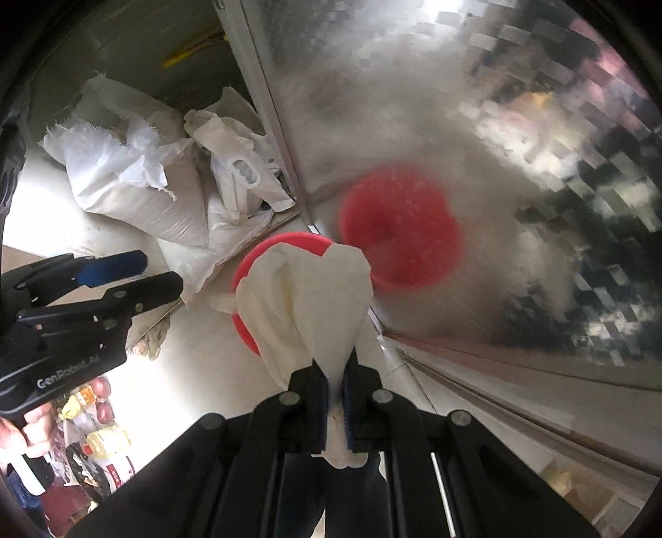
The point at (185, 196) appears at a camera distance of 36.9 centimetres.
The point at (238, 402) appears at a camera distance of 64.3 centimetres.
The point at (287, 421) appears at a camera distance of 7.0 centimetres.
